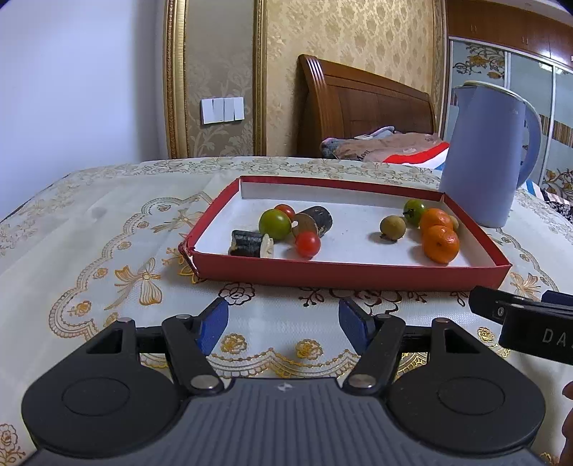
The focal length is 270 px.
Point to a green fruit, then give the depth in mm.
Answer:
(275, 221), 283 mm

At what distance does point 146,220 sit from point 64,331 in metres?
0.20

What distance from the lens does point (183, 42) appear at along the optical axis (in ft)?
2.18

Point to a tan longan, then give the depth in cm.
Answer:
[393, 226], 29.1 cm

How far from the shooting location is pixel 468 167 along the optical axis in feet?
1.16

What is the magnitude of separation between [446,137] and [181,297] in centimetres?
386.3

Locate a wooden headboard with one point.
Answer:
(361, 108)

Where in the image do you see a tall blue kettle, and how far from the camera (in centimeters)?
(487, 154), 32.1 centimeters

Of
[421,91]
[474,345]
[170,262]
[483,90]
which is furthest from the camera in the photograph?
[421,91]

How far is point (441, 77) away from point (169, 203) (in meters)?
3.19

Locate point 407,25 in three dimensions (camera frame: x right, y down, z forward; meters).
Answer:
(1.043, -1.799, 1.549)

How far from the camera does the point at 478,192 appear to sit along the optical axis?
0.35m

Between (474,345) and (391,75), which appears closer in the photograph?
(474,345)

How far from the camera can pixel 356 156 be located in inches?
40.92

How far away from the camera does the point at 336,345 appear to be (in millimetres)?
184

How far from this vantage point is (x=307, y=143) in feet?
3.99

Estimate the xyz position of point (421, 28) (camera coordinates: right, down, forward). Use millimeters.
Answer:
(1312, -2004, 1706)

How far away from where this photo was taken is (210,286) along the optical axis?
23.3cm

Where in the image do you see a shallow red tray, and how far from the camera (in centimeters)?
[343,275], 21.9 centimeters

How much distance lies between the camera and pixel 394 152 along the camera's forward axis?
111.9 cm

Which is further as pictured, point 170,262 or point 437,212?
point 437,212

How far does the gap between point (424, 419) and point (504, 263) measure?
0.27 metres
